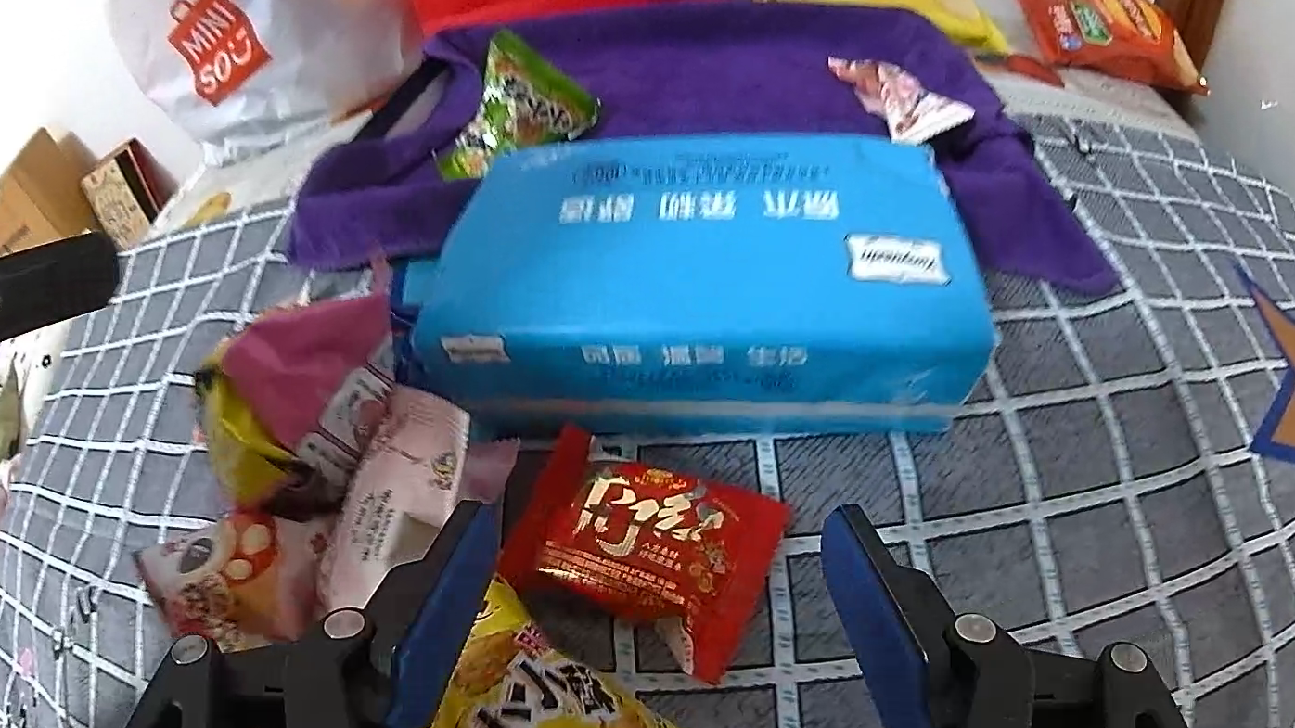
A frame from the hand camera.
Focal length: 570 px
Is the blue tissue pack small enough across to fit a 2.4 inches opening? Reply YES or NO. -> NO
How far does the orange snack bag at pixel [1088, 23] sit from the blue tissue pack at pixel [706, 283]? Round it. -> Approximately 18 inches
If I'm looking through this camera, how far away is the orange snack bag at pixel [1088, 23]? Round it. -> Approximately 12 inches
